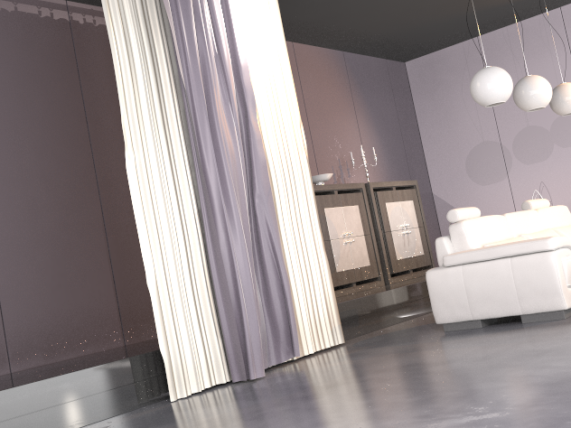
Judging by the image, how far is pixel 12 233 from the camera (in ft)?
17.4

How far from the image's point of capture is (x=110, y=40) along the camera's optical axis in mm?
4783

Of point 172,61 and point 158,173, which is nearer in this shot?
point 158,173

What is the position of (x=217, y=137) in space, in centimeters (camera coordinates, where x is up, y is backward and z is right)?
(49, -514, -44)

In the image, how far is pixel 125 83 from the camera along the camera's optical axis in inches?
190

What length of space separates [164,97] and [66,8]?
1591 mm

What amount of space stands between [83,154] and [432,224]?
5.47 m

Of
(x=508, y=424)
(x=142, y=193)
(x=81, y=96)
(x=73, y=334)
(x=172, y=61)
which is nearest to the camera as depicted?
(x=508, y=424)

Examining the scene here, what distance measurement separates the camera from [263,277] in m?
5.43

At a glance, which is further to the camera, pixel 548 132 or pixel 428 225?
pixel 428 225

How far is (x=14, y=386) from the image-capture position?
406 centimetres

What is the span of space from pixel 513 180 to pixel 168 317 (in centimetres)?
616

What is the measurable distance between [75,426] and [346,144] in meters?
5.41

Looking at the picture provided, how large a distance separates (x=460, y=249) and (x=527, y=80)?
1.70 m

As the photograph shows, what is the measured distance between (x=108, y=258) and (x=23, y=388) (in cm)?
200

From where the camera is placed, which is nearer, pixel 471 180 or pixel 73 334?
pixel 73 334

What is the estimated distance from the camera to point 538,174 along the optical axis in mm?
9578

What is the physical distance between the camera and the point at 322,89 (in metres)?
8.79

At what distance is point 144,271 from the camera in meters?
6.21

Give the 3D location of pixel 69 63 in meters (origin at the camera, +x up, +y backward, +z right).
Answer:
(1.15, -6.00, -1.65)

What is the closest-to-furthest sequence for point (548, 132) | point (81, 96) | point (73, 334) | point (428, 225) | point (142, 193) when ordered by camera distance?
point (142, 193) < point (73, 334) < point (81, 96) < point (548, 132) < point (428, 225)

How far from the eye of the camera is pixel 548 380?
10.9 ft

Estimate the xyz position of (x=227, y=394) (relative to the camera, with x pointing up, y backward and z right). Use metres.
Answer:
(-1.03, -4.57, -0.33)
